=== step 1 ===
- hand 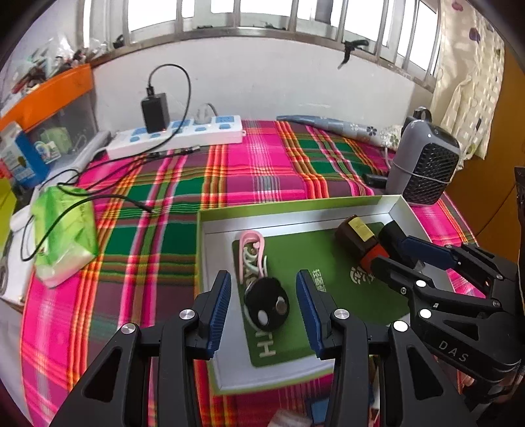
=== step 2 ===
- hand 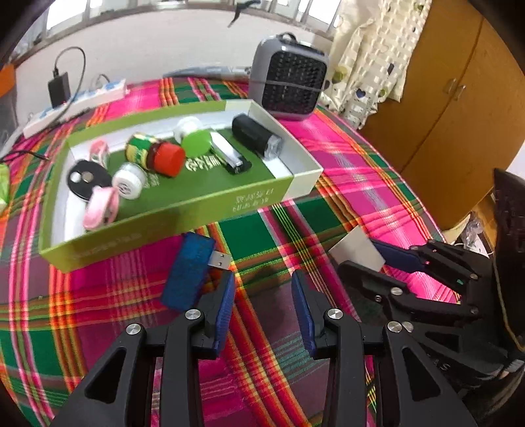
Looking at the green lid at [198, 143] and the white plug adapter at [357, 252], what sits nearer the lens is the white plug adapter.
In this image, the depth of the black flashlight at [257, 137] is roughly 20.3 cm.
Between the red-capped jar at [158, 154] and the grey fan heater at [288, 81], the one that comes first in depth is the red-capped jar.
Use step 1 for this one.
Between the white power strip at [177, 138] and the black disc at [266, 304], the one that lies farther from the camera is the white power strip.
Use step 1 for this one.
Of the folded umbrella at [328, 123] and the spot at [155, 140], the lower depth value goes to the spot at [155, 140].
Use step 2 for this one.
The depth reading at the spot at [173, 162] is 15.6 cm.
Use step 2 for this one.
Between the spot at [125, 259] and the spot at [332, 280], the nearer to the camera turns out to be the spot at [125, 259].
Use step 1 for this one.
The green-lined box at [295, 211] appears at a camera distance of 19.5 cm.
